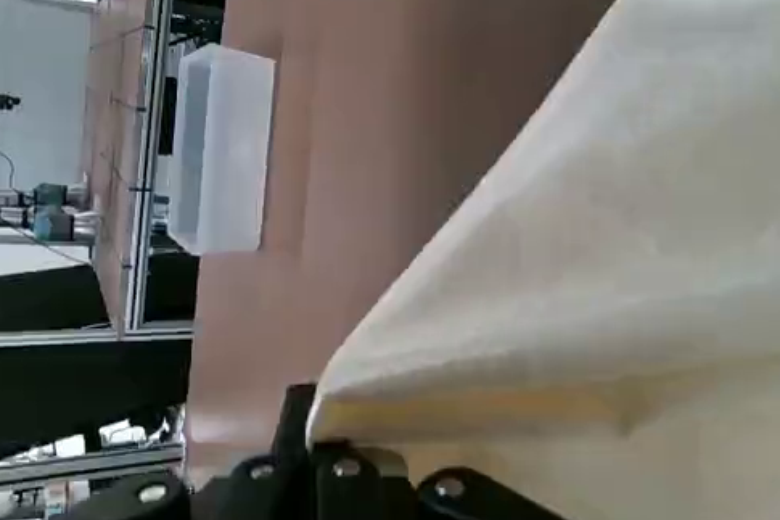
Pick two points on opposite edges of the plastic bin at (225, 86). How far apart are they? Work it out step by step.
True size ≈ 29.9 cm
Opposite edges: (211, 251), (229, 49)
Apparent size = √((229 − 211)² + (251 − 49)²) = 203 px
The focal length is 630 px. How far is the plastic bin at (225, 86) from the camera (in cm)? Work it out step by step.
Depth = focal length × true size / apparent size = 630 × 29.9 / 203 = 92.8 cm
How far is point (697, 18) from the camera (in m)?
0.188
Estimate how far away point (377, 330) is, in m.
0.145
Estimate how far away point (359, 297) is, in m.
0.668
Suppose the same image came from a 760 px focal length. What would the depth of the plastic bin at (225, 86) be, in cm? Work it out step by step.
Depth = focal length × true size / apparent size = 760 × 29.9 / 203 = 111.9 cm
